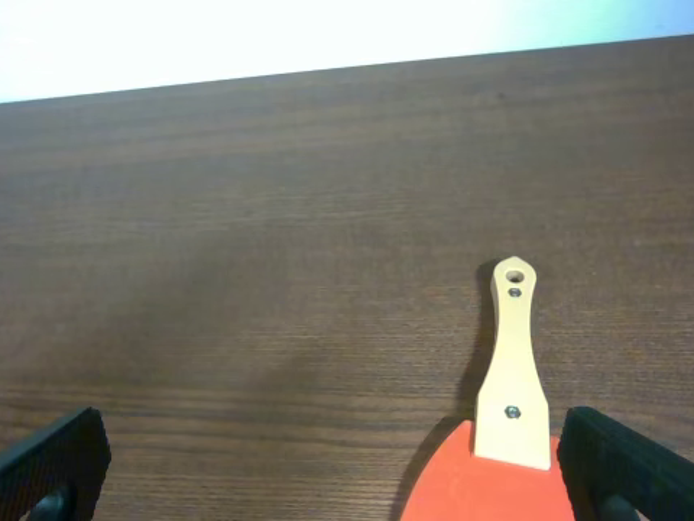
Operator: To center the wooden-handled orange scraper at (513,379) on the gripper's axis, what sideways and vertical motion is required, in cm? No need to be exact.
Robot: It's 10 centimeters right and 9 centimeters down.
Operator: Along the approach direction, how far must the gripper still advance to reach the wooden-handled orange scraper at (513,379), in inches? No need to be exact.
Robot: 5 inches from the fingertips.
